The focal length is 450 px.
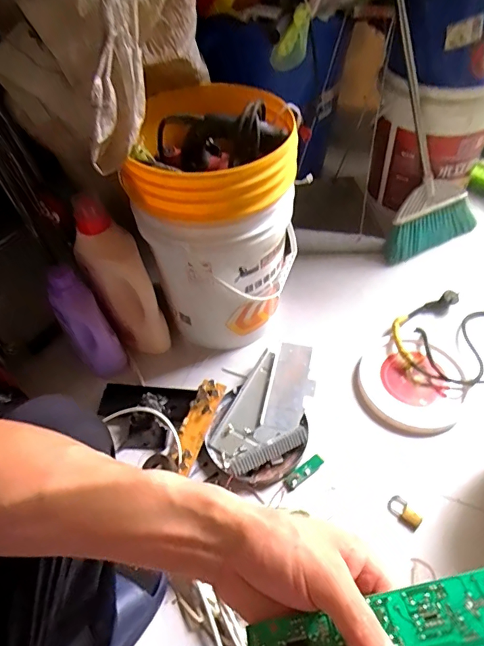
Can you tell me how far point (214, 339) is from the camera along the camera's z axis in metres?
1.00

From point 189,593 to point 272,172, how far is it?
26.32 inches

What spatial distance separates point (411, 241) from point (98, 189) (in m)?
0.77

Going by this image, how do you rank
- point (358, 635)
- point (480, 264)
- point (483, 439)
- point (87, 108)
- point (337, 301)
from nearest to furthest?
1. point (358, 635)
2. point (87, 108)
3. point (483, 439)
4. point (337, 301)
5. point (480, 264)

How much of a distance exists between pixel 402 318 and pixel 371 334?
9.1 centimetres

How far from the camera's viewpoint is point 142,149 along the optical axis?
0.70 metres

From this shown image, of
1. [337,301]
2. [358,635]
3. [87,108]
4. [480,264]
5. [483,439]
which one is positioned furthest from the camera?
[480,264]

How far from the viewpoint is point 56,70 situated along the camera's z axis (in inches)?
24.04

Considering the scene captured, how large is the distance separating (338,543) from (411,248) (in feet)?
3.31

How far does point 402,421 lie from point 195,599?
0.49m

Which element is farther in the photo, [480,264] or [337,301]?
[480,264]

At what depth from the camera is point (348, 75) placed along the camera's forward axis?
1341 mm

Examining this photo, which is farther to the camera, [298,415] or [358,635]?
[298,415]

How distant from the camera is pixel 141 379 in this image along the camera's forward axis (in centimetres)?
98.7

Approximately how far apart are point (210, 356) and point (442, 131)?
761 millimetres

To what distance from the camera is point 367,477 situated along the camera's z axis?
828 mm

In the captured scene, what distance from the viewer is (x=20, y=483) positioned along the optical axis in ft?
0.98

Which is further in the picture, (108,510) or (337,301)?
(337,301)

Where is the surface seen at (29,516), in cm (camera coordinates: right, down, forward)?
(-14.3, 13.0, 30.2)

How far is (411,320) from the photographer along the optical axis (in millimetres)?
1033

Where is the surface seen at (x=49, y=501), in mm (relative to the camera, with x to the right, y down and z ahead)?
(-130, 120, 302)

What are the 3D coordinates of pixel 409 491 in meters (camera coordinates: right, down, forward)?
(0.300, 0.301, 0.805)

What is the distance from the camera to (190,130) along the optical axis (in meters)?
0.76
